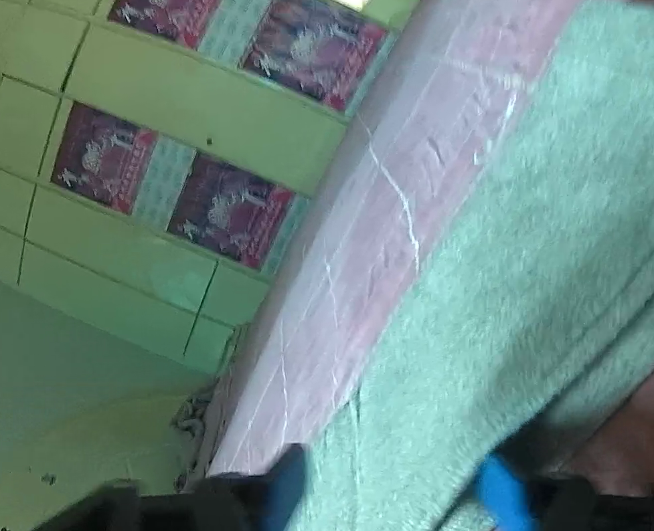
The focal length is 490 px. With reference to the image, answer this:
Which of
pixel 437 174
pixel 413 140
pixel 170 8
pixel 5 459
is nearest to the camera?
pixel 437 174

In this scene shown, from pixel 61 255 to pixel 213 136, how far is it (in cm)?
98.3

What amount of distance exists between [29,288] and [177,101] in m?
1.253

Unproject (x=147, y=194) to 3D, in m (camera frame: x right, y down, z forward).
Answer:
(-0.833, -0.341, 2.196)

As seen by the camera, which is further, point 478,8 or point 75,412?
point 75,412

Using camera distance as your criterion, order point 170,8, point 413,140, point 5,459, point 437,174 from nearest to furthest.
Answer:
1. point 437,174
2. point 413,140
3. point 5,459
4. point 170,8

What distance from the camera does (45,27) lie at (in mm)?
1891

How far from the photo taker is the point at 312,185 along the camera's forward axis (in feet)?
7.201

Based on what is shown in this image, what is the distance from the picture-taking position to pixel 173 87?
6.676 feet

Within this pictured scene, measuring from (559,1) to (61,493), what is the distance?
6.147 feet

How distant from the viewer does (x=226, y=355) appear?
2398mm

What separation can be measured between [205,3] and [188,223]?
100.2cm

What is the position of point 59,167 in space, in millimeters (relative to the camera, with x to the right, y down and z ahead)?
(-1293, -504, 2130)

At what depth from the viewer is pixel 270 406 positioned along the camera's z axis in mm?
824

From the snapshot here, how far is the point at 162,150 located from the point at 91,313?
920mm

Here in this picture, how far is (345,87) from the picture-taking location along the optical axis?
2.052 m

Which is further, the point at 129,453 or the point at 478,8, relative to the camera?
the point at 129,453

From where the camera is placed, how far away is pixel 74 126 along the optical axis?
207.2 centimetres

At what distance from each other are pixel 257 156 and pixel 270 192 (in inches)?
6.69

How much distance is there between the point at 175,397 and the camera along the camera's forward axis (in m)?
2.206

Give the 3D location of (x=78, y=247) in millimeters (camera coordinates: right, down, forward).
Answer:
(-1238, -121, 2264)

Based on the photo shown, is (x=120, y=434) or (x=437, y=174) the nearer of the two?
(x=437, y=174)

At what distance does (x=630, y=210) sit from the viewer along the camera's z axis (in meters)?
0.162
